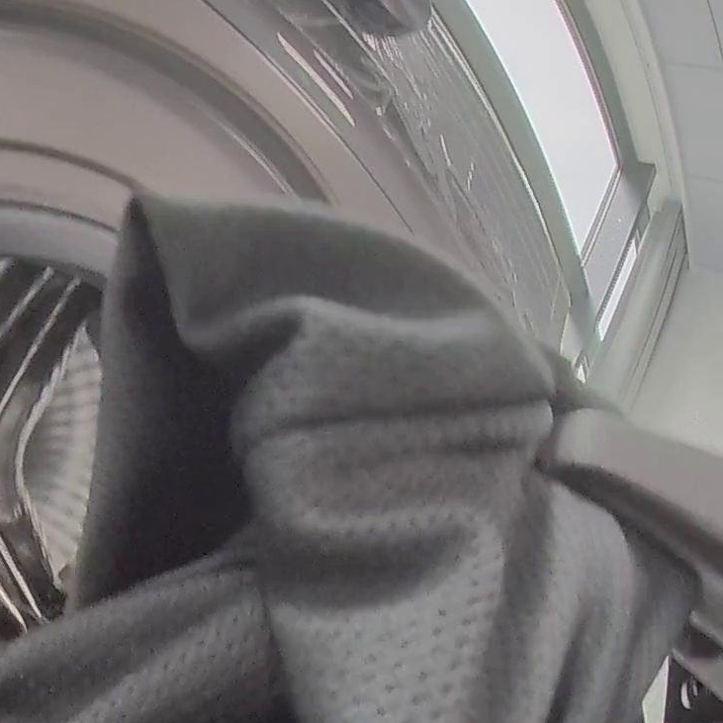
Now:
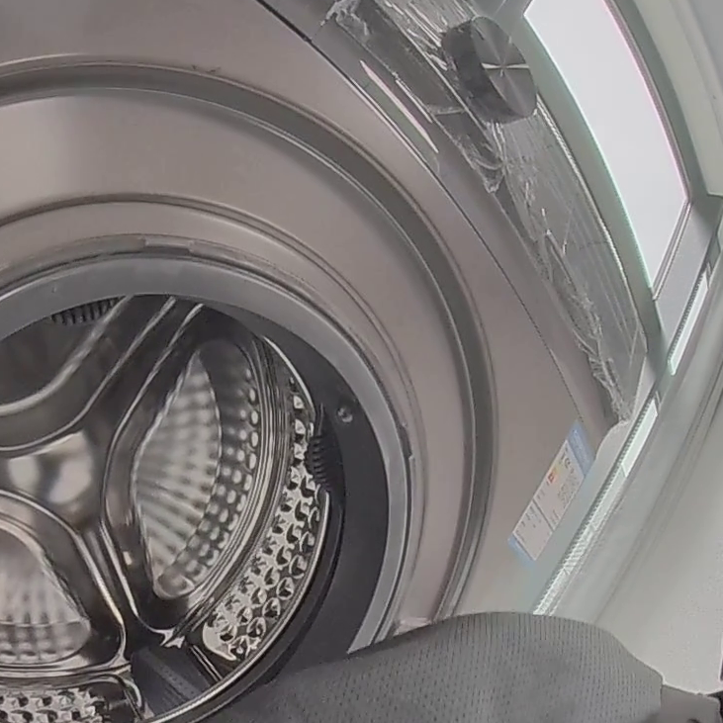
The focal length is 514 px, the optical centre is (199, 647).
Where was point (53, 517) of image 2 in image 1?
out of view
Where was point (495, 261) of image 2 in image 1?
[386, 195]
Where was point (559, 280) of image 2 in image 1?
[465, 218]
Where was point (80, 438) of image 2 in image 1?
out of view
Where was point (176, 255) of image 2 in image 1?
out of view
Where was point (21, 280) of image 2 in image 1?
out of view
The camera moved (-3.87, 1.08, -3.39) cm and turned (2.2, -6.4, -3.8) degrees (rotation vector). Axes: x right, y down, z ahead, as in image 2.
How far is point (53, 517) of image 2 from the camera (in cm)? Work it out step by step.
Same point in image 1: out of view, so can't triangulate
Depth by eye ≈ 49.8 cm
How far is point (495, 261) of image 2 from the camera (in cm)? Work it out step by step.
Same point in image 1: (386, 195)
Lens distortion: too large to triangulate
Depth by eye ≈ 21.8 cm
